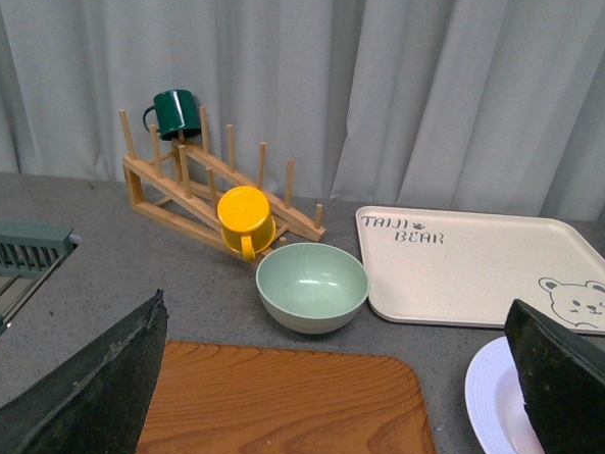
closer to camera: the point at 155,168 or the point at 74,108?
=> the point at 155,168
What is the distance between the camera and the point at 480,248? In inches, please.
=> around 26.5in
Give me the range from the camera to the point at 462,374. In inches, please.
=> around 17.7in
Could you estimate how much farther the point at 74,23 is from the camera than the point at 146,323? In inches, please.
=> around 22.5in
